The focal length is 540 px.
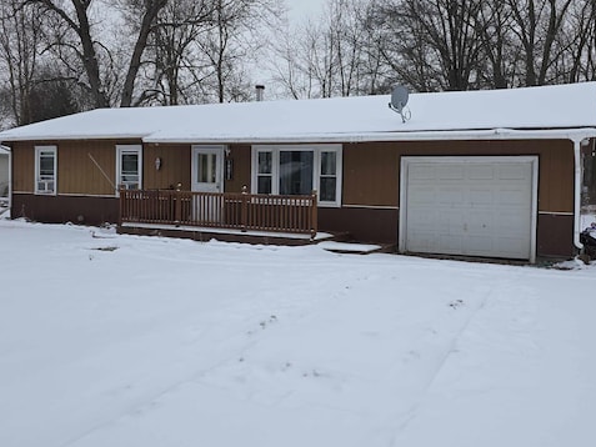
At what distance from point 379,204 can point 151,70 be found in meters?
22.5

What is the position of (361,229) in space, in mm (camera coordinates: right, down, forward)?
(1459, 122, 12202)

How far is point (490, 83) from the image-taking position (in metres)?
26.0

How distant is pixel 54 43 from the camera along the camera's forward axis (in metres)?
24.7

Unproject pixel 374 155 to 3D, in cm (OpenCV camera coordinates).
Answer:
(171, -153, 1189)

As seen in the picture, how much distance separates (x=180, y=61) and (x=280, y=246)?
2144 centimetres

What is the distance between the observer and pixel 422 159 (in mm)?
11402

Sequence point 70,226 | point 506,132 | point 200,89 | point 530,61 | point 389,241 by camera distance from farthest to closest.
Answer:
1. point 200,89
2. point 530,61
3. point 70,226
4. point 389,241
5. point 506,132

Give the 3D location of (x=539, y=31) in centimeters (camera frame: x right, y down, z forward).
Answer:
(1199, -954, 2569)

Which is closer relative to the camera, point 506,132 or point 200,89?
point 506,132

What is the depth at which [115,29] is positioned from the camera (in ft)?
97.4

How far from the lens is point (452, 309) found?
247 inches

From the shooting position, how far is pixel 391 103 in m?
11.6

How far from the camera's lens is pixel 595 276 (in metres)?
8.86

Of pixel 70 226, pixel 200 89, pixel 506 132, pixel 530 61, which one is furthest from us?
pixel 200 89

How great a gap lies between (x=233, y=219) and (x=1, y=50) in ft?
93.5

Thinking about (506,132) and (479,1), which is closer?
(506,132)

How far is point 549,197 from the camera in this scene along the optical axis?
10.3 metres

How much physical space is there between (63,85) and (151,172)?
881 inches

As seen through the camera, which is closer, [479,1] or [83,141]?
[83,141]

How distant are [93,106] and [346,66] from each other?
16.2m

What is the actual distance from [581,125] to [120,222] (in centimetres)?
1050

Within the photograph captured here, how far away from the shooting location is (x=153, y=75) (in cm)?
3015
